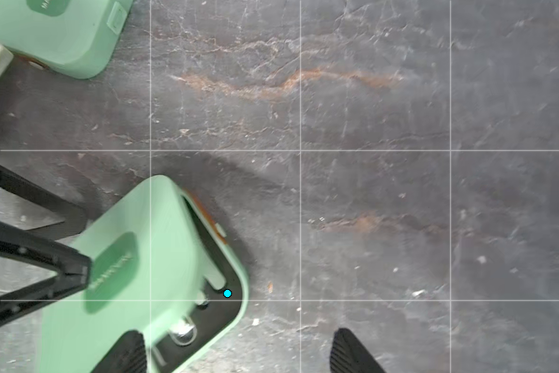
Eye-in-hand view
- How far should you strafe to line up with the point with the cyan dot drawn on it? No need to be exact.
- Left 1 cm
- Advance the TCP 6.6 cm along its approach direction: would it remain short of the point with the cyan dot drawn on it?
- Yes
